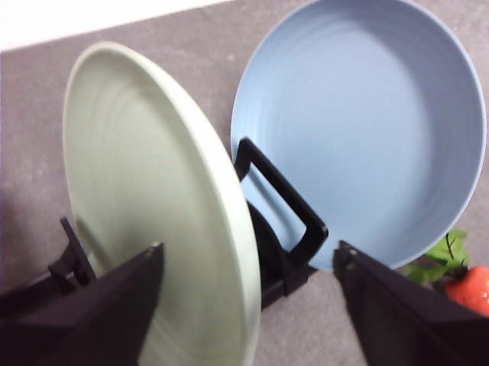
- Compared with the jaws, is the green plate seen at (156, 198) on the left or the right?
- Left.
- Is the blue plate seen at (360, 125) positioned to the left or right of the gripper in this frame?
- Right.
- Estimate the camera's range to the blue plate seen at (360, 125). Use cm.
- 26.8 cm.
